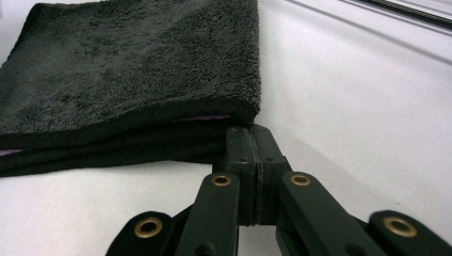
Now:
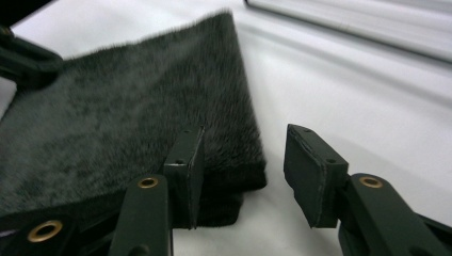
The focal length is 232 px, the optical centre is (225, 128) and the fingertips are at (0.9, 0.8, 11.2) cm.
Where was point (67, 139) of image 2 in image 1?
[73, 75]
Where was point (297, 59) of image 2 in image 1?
[318, 20]
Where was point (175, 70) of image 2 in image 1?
[188, 18]
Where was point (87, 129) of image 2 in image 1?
[94, 68]
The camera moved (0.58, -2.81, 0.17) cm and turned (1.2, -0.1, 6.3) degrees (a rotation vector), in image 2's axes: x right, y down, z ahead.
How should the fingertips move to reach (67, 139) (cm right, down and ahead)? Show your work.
Match in image 1: (73, 75)
Lens distortion: small
Corrected for the turn = (73, 75) rotated by (-1.2, 0.1, -6.3) degrees = (70, 97)
Disparity in y = 97 - 139 = -42 px
Pixels from centre = 97 - 128 = -31 px
Depth = (focal length × move down - pixels from centre × move ahead) / disparity = (232 × (-2.81) - (-31) × 0.17) / (-42) = (-651.92 - (-5.27)) / (-42) = -646.65 / (-42) = 15.4 cm
Right of the camera = (x - centre x) × depth / focal length = (67 - 225) × 15.4 / 232 = -10.5 cm
Down from the camera = (y - centre y) × depth / focal length = (139 - 128) × 15.4 / 232 = 0.7 cm
From the fingertips = (right, down, depth) - fingertips = (-10.5, 0.7, 15.4) - (0.9, 0.8, 11.2) = (-11.4, -0.1, 4.2) cm
Between the fingers? no
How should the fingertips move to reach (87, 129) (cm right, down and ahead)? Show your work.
Match in image 1: (94, 68)
Lens distortion: small
Corrected for the turn = (94, 68) rotated by (-1.2, 0.1, -6.3) degrees = (90, 88)
Disparity in y = 88 - 129 = -41 px
Pixels from centre = 88 - 128 = -40 px
Depth = (focal length × move down - pixels from centre × move ahead) / disparity = (232 × (-2.81) - (-40) × 0.17) / (-41) = (-651.92 - (-6.8)) / (-41) = -645.12 / (-41) = 15.7 cm
Right of the camera = (x - centre x) × depth / focal length = (87 - 225) × 15.7 / 232 = -9.3 cm
Down from the camera = (y - centre y) × depth / focal length = (129 - 128) × 15.7 / 232 = 0.1 cm
From the fingertips = (right, down, depth) - fingertips = (-9.3, 0.1, 15.7) - (0.9, 0.8, 11.2) = (-10.2, -0.7, 4.5) cm
Between the fingers? no
